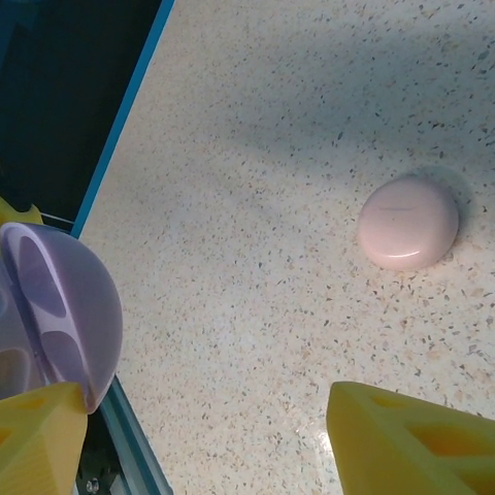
is the closed pale pink charging case seen at <407, 222> on the left or right of the robot's hand in this shot?
right
Is 20 cm of forward travel too little to carry the fingertips to the point where they line up with the closed pale pink charging case seen at <407, 222>?
no
